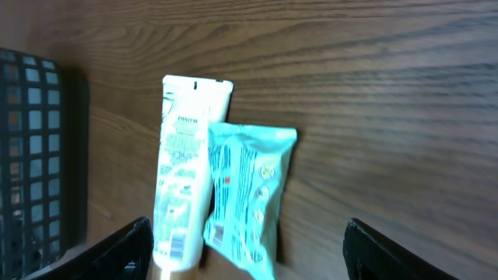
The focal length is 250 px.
lateral delta fingertips to the tube near (x=196, y=96)
Reply in plain English.
Just about 5.0cm to the left.
How far must the end effector move forward until its tips are level with the green packet? Reply in plain English.
About 10.9cm, forward only.
gripper axis vs the green packet: inside 4cm?
yes
